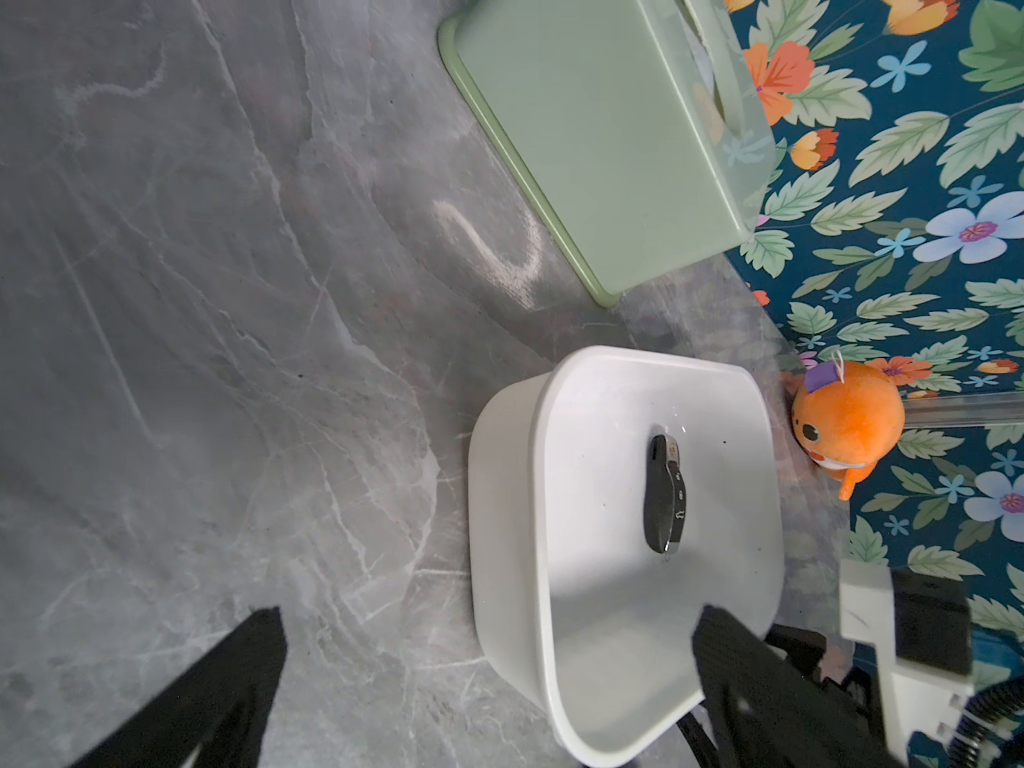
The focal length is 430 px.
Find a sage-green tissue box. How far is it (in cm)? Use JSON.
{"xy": [610, 94], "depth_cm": 21.4}
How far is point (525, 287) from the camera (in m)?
0.26
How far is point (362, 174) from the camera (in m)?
0.20
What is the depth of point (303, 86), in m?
0.19
